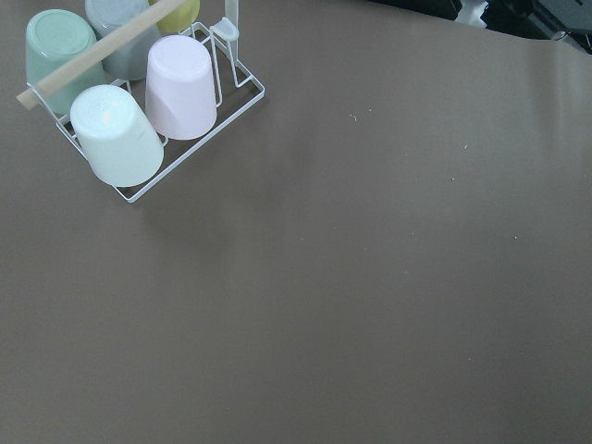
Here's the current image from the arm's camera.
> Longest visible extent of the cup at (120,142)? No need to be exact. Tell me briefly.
A ruler laid along the cup at (120,142) would read about 0.10 metres.
